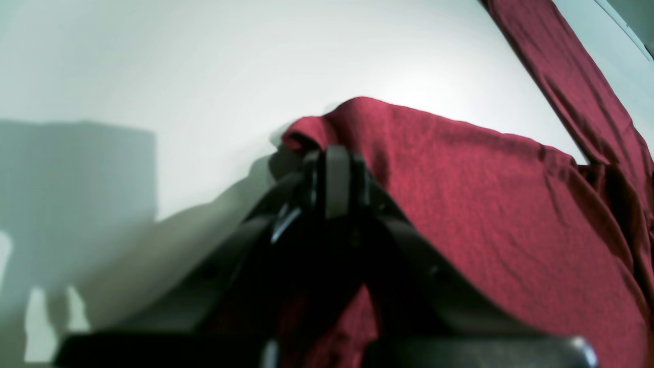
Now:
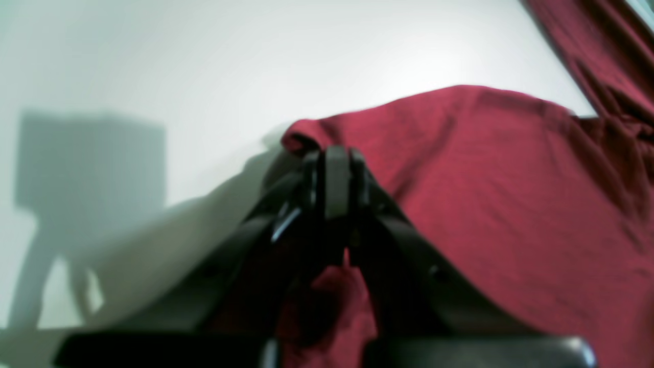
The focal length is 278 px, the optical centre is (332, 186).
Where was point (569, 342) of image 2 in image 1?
on the gripper
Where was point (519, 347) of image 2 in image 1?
on the gripper
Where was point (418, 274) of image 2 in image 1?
on the gripper
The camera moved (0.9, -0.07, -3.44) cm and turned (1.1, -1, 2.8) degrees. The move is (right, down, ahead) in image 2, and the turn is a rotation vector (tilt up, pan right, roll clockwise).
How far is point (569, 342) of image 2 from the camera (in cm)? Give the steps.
Match in image 1: it moves with the camera, so can't triangulate
Estimated depth ≈ 4.1 cm
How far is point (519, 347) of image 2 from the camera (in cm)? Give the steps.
Match in image 1: it moves with the camera, so can't triangulate
Estimated depth ≈ 4.0 cm
